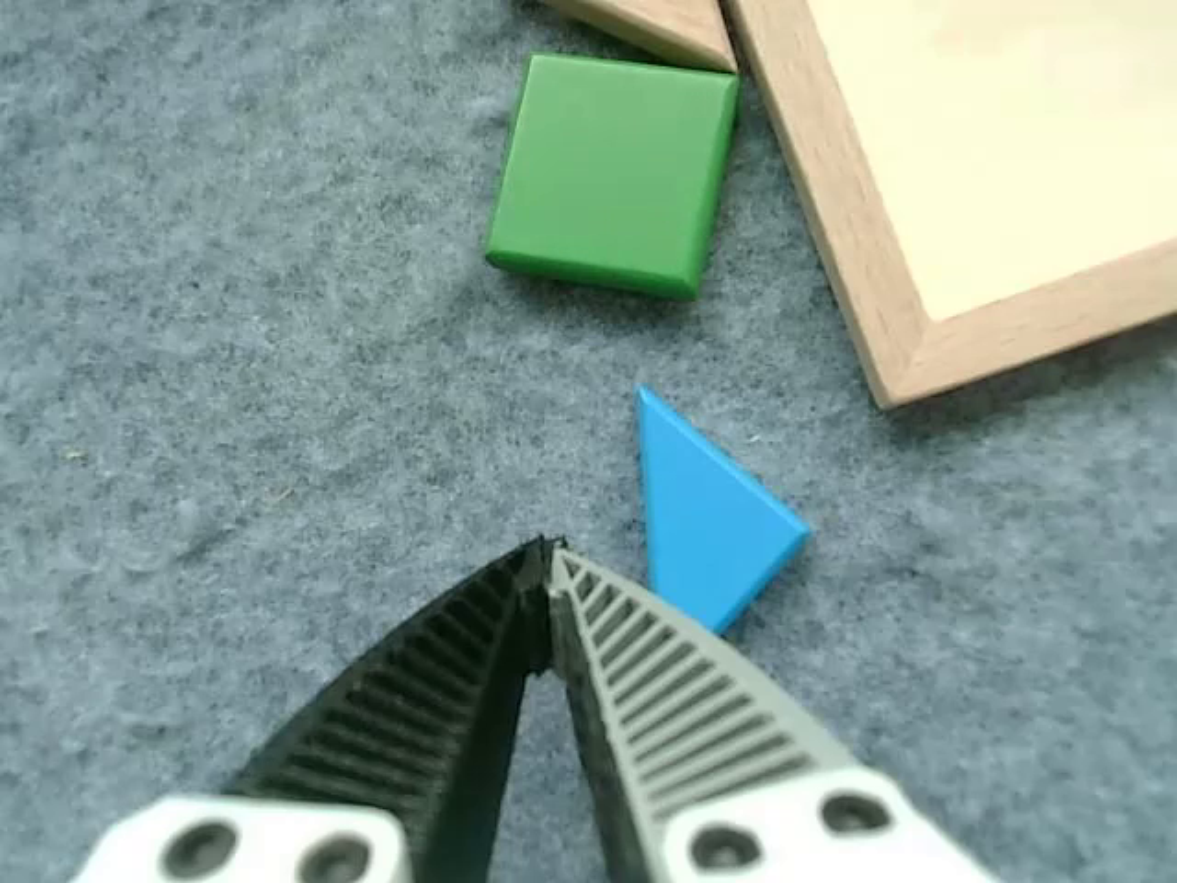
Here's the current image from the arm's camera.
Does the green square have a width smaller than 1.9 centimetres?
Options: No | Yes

No

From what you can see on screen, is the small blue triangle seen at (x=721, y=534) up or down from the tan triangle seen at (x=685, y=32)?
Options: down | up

down

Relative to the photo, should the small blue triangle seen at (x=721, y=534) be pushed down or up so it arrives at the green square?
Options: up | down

up

